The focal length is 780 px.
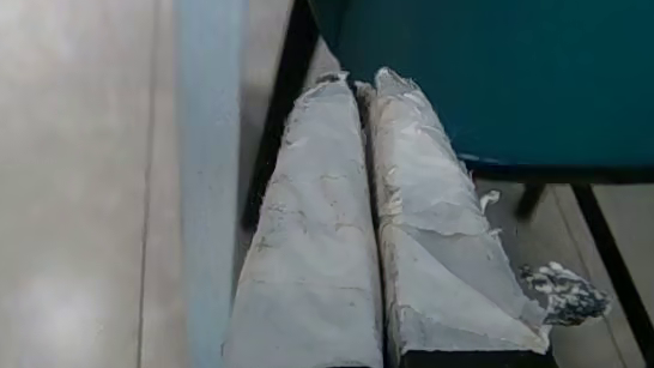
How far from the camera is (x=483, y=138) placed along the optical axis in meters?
0.424

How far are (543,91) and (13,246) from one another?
2.682 ft

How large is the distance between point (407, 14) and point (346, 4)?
74mm

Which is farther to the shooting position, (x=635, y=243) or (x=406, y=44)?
(x=635, y=243)

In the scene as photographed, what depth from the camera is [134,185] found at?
3.598 ft

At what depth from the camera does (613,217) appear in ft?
3.870

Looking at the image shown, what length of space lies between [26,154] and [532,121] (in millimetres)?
888

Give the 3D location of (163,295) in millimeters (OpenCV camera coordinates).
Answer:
(-209, 141, 990)

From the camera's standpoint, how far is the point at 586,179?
45.3 cm

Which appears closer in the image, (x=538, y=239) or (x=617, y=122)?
(x=617, y=122)

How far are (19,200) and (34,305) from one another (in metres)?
0.171

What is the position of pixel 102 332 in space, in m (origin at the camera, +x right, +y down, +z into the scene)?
(-0.276, 0.181, 0.948)

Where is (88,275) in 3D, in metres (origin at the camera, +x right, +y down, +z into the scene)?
(-0.309, 0.117, 0.996)

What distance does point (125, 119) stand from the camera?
1.175 meters

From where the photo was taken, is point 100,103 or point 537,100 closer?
point 537,100

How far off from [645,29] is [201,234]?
33.9cm

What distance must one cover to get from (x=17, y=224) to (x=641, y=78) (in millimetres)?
871

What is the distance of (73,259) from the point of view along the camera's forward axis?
100.6cm

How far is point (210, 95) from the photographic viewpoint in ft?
1.543

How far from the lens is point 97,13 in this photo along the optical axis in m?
1.326

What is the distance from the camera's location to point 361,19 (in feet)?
1.392
